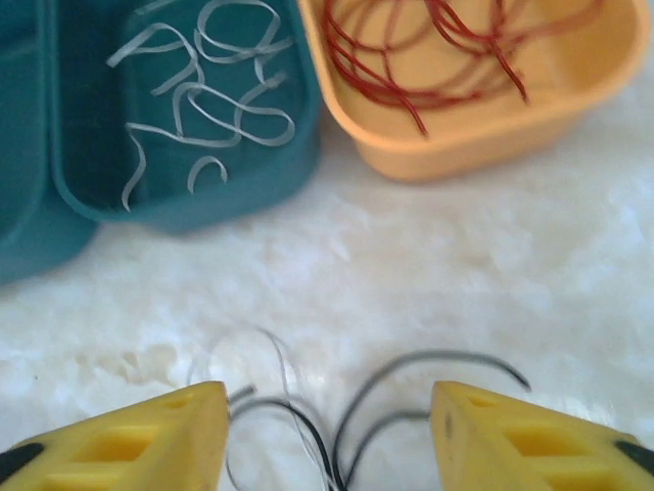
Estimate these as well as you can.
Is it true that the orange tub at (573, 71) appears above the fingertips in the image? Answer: Yes
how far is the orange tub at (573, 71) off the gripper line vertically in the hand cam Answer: 65 millimeters up
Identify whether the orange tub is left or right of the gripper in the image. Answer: Right
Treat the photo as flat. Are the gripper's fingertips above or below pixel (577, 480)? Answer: Above
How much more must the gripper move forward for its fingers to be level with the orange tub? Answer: 200 millimeters
